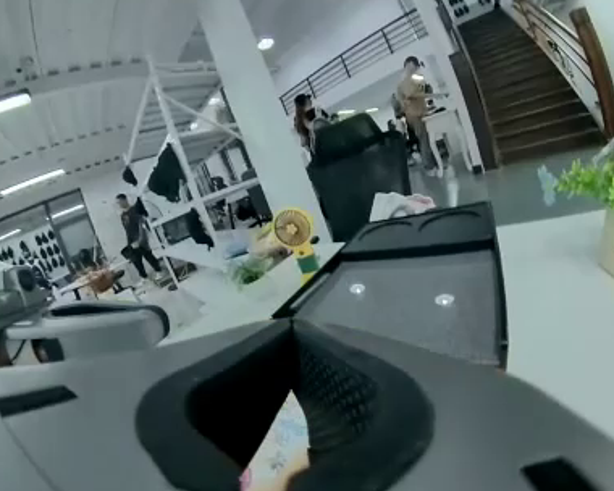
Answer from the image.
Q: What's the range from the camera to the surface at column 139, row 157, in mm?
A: 2469 millimetres.
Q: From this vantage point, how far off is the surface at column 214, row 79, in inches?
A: 60.0 inches.
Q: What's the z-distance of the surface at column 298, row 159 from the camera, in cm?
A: Roughly 158.9 centimetres from the viewpoint.
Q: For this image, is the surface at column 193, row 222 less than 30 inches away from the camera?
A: nope
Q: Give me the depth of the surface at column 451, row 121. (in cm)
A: The depth is 234.6 centimetres.
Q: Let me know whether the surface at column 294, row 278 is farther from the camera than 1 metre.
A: nope
